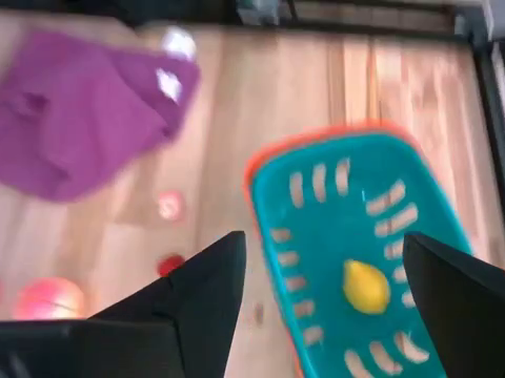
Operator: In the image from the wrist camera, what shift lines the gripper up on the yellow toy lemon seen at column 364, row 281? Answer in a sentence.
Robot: Depth aside, aligning with the yellow toy lemon seen at column 364, row 281 needs a move of 55 mm right and 164 mm down.
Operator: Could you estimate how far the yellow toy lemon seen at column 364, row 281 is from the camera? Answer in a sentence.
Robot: The camera sees the yellow toy lemon seen at column 364, row 281 at a depth of 359 mm.
